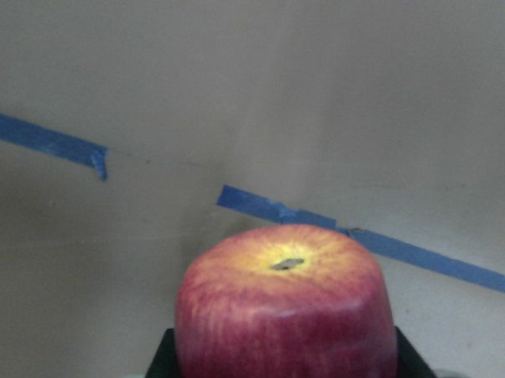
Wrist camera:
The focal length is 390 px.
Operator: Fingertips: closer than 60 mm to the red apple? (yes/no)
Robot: Yes
